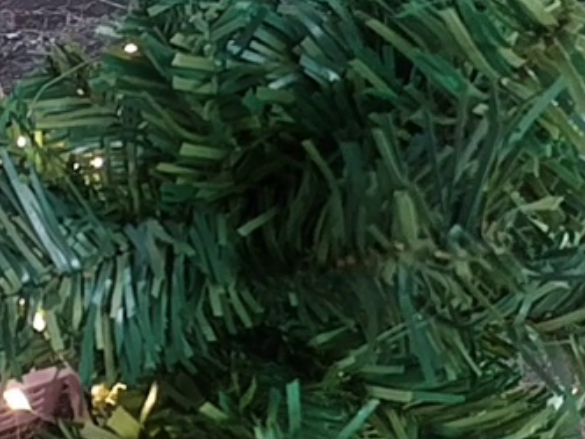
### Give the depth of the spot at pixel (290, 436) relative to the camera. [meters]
It's about 0.100 meters away.

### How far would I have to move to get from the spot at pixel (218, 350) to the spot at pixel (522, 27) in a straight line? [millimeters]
Roughly 87 millimeters in a straight line.

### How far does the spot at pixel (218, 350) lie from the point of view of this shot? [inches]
Maybe 5.0 inches.

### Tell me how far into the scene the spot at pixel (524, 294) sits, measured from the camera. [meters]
It's about 0.110 meters away.

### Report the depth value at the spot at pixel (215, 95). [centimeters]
The camera is 11.3 centimeters from the spot at pixel (215, 95).

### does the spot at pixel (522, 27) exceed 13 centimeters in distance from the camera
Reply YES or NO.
NO.

